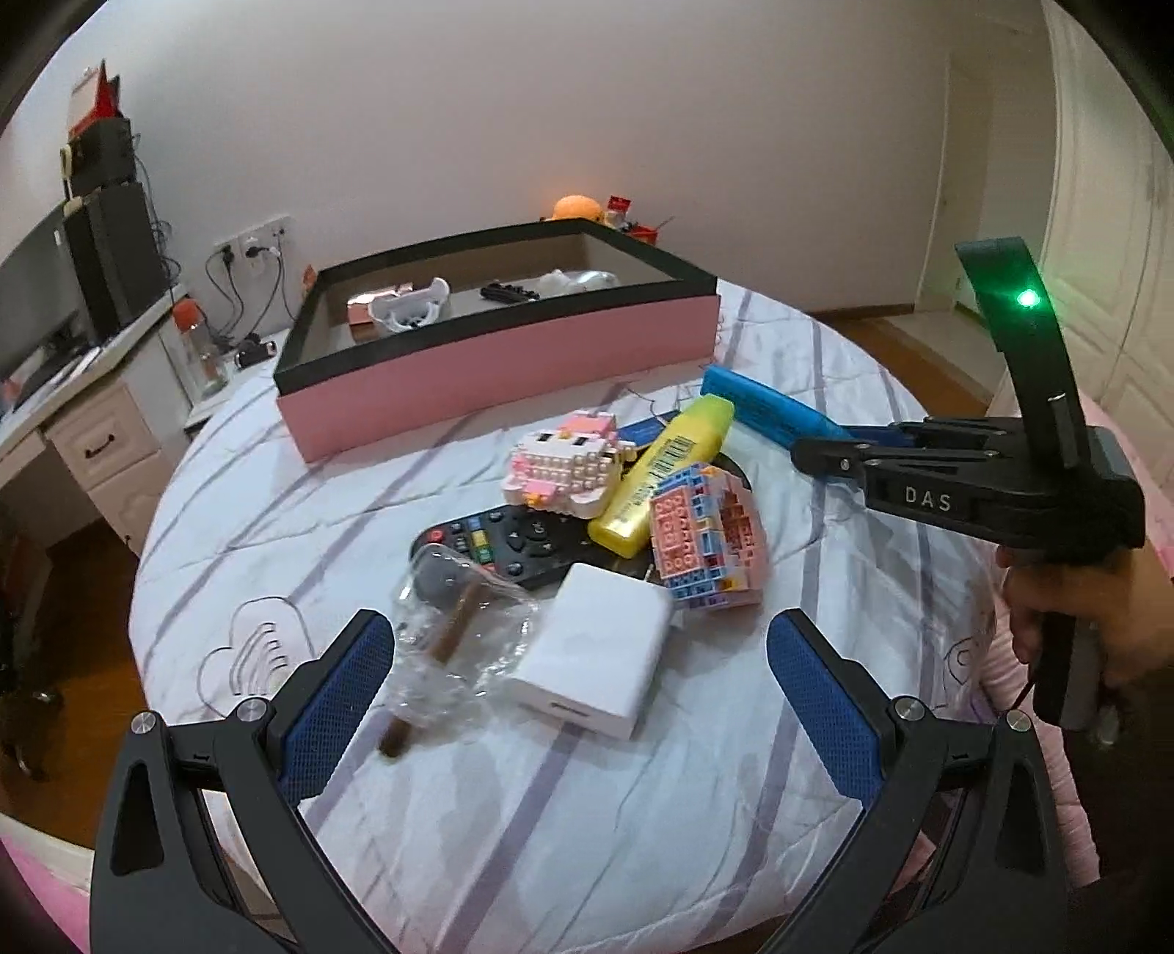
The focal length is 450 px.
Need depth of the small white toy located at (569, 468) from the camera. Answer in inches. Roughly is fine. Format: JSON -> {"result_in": 7}
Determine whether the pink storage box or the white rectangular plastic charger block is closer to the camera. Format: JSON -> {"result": "white rectangular plastic charger block"}
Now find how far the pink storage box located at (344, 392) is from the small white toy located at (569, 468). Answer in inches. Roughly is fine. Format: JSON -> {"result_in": 6}
